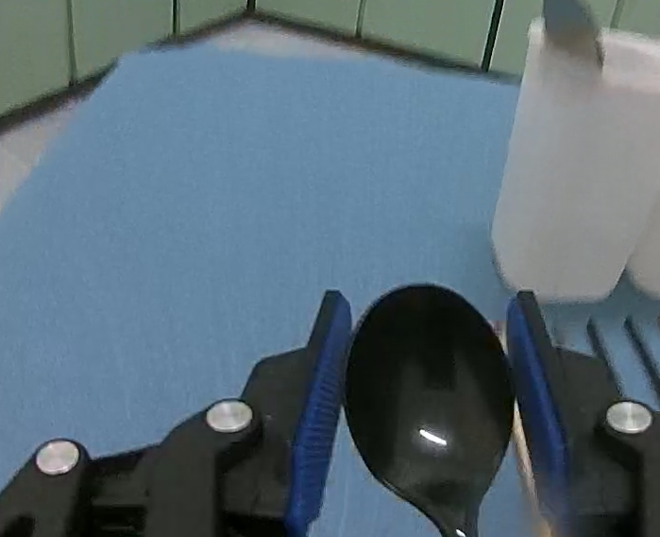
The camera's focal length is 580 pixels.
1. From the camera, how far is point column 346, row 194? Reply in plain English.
Looks like 33.6 centimetres.
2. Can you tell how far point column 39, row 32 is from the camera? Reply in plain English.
127.4 centimetres from the camera.
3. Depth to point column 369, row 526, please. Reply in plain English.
Estimated at 18.6 centimetres.
